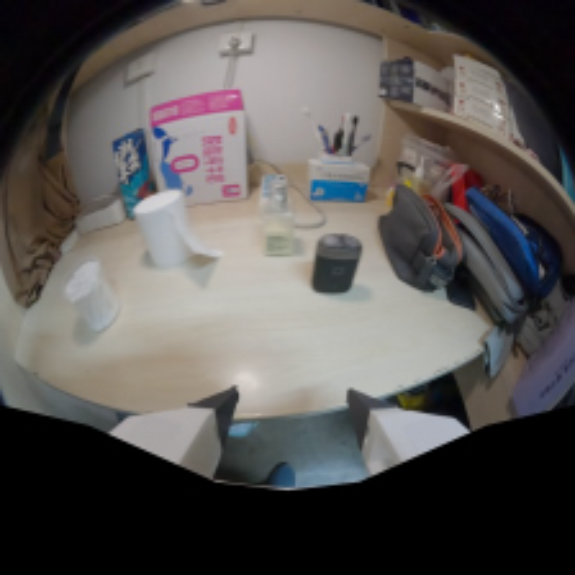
Along the viewing direction, how far away is the spot at (306, 363)? In this image, the depth of the spot at (306, 363) is roughly 23.0 cm.
What distance is the spot at (124, 173) from the camera at? Along the camera's viewing axis, the spot at (124, 173) is 36.7 cm out.
Depth of the spot at (273, 386) from the viewer? The range from the camera to the spot at (273, 386) is 21.0 cm.
How much deeper does the spot at (337, 471) sit in the image than the spot at (350, 147)? The spot at (337, 471) is farther from the camera than the spot at (350, 147) by 22.0 cm.
